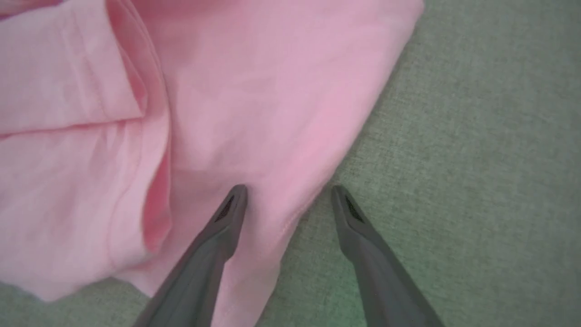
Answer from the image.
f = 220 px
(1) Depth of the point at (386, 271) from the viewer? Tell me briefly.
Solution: In camera coordinates, the point at (386, 271) has a depth of 6.7 centimetres.
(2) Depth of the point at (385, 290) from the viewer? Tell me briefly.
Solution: In camera coordinates, the point at (385, 290) has a depth of 6.3 centimetres.
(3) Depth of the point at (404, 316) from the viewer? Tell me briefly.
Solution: In camera coordinates, the point at (404, 316) has a depth of 5.6 centimetres.
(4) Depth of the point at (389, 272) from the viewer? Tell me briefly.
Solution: In camera coordinates, the point at (389, 272) has a depth of 6.7 centimetres.
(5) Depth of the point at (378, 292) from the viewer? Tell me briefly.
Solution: In camera coordinates, the point at (378, 292) has a depth of 6.4 centimetres.
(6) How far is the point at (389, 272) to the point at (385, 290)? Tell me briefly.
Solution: As the crow flies, the point at (389, 272) to the point at (385, 290) is 0.6 centimetres.
